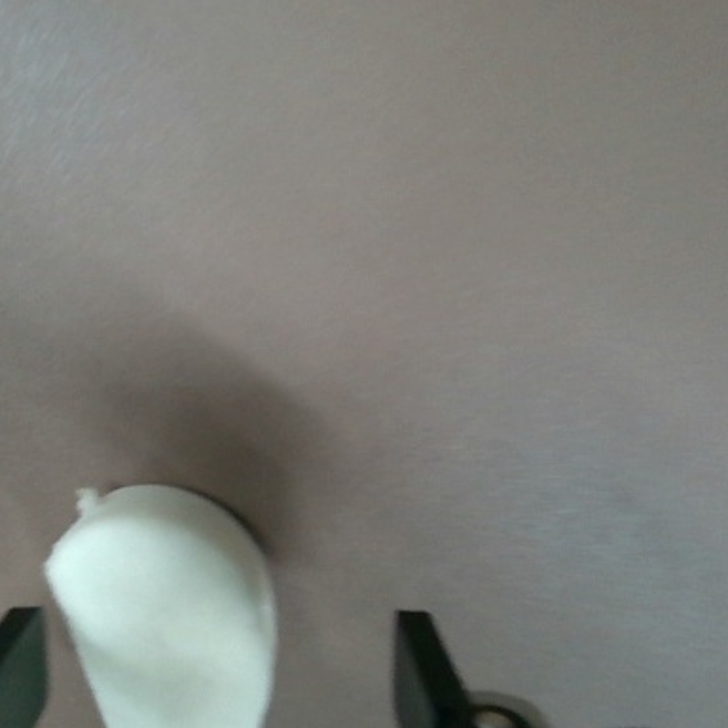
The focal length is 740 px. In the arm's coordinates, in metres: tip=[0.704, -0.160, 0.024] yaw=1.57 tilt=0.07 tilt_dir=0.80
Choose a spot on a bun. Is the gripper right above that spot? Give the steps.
Bun: pixel (167, 630)
Going straight down, the gripper lands at: (217, 665)
Offset right in the picture ≈ -0.010 m
Offset up in the picture ≈ 0.011 m
Picture right, in the arm's axes = (cos(yaw), sin(yaw)) = (cos(1.57), sin(1.57)) = (0.001, 1.000)
Picture up, in the arm's axes = (-sin(yaw), cos(yaw)) = (-1.000, 0.001)
Move = offset right · picture right + offset up · picture up = -0.010 · (0.001, 1.000) + 0.011 · (-1.000, 0.001) = (-0.011, -0.010) m
New position = tip + move = (0.704, -0.160) + (-0.011, -0.010) = (0.693, -0.170) m
Distance to move = √((-0.011)² + (-0.010)²) = 0.015 m
Lined up (within 0.02 m)? 0.015 < 0.02, so yes
